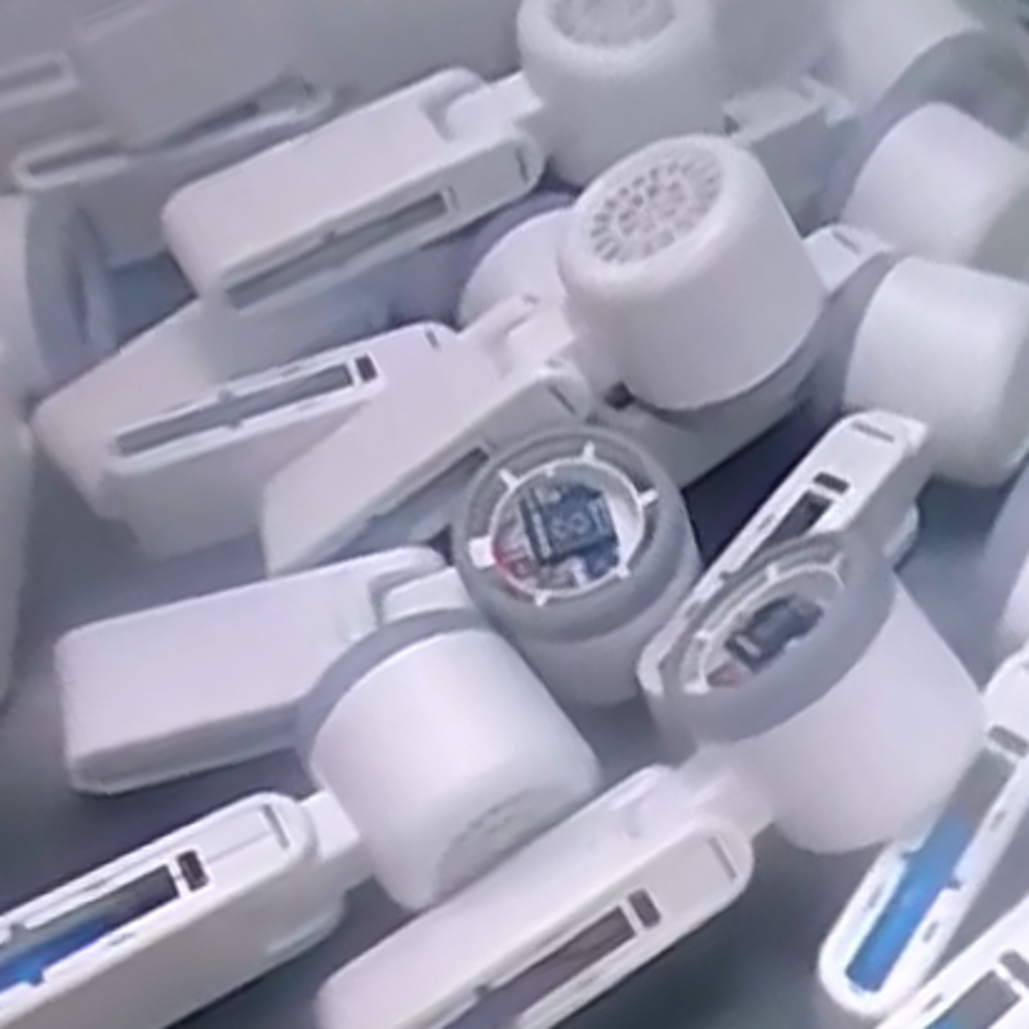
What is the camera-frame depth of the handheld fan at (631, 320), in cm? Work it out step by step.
Opposite edges: (262, 502), (822, 279)
Actual span across the line of sight: about 16.0 cm
Span in the image = sqrt((822 - 262)^2 + (502 - 279)^2) = 603 px
Focal length: about 1680 px
Distance = focal length * actual span / span in the image = 1680 * 16.0 / 603 = 44.6 cm
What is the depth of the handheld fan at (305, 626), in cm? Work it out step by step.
Opposite edges: (57, 663), (698, 545)
Actual span across the line of sight: about 16.9 cm
Span in the image = sqrt((698 - 57)^2 + (663 - 545)^2) = 652 px
Distance = focal length * actual span / span in the image = 1680 * 16.9 / 652 = 43.5 cm
